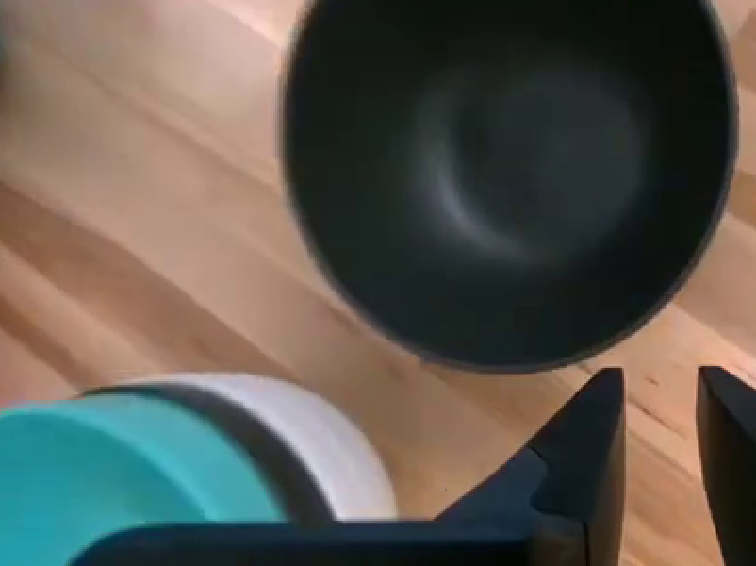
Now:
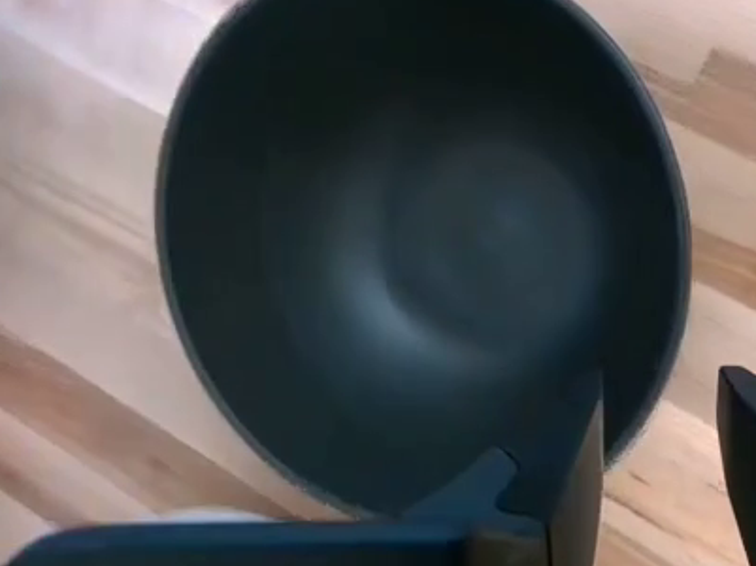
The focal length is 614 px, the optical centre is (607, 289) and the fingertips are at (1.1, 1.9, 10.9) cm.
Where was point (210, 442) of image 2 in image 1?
[256, 328]
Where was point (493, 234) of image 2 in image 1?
[550, 145]
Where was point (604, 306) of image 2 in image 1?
[639, 211]
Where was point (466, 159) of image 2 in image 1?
[534, 80]
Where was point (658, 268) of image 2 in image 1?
[699, 192]
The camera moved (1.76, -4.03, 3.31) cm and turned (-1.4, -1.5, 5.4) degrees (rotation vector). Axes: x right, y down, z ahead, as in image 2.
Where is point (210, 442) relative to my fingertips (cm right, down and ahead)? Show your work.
Match in image 1: (256, 328)
Lens distortion: small
Without the rotation = (256, 328) rotated by (1.4, 1.5, -5.4) degrees = (282, 344)
Shift in y = 344 - 442 = -98 px
Pixels from centre = 344 - 289 = 55 px
Depth = (focal length * move down - pixels from centre * move ahead) / shift = (614 * (-4.03) - 55 * 3.31) / (-98) = (-2474.42 - 182.05) / (-98) = -2656.47 / (-98) = 27.1 cm
Right of the camera ~ -17.8 cm
Down from the camera ~ 6.8 cm
From the fingertips = (right, down, depth) - fingertips = (-17.8, 6.8, 27.1) - (1.1, 1.9, 10.9) = (-18.9, 4.9, 16.2) cm
Between the fingers? no
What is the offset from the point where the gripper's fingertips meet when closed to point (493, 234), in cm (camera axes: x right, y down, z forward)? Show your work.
Match in image 1: (550, 145)
Lens distortion: small
Without the rotation = (550, 145) rotated by (1.4, 1.5, -5.4) degrees = (552, 135)
Shift in y = 135 - 234 = -99 px
Pixels from centre = 135 - 289 = -154 px
Depth = (focal length * move down - pixels from centre * move ahead) / shift = (614 * (-4.03) - (-154) * 3.31) / (-99) = (-2474.42 - (-509.74)) / (-99) = -1964.68 / (-99) = 19.8 cm
Right of the camera = (x - centre x) * depth / focal length = (493 - 607) * 19.8 / 614 = -3.7 cm
Down from the camera = (y - centre y) * depth / focal length = (234 - 289) * 19.8 / 614 = -1.8 cm
From the fingertips = (right, down, depth) - fingertips = (-3.7, -1.8, 19.8) - (1.1, 1.9, 10.9) = (-4.8, -3.7, 8.9) cm
Between the fingers? no
